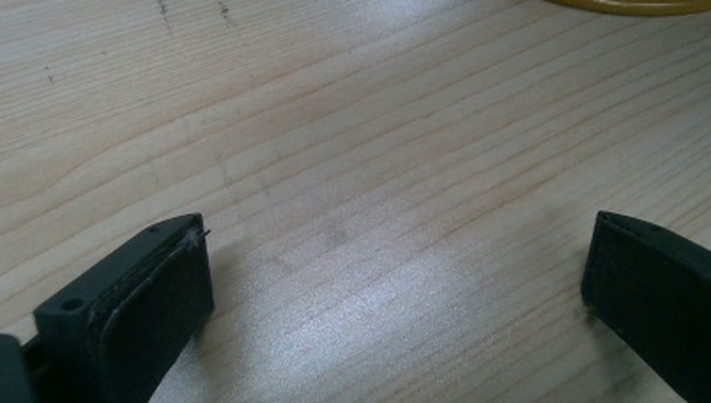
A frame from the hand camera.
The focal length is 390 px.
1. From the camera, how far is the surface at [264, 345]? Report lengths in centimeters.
approximately 12.8 cm
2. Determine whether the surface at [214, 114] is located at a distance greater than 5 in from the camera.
yes
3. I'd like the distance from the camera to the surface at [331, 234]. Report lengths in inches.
approximately 5.7 in
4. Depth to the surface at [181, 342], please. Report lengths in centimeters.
approximately 8.8 cm
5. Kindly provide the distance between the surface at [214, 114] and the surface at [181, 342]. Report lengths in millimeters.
approximately 109 mm
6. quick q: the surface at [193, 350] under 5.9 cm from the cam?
no
